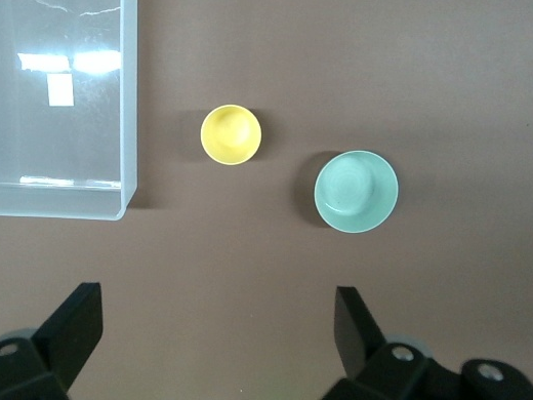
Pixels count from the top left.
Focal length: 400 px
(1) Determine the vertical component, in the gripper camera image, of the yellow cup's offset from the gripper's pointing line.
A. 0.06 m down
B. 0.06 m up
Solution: B
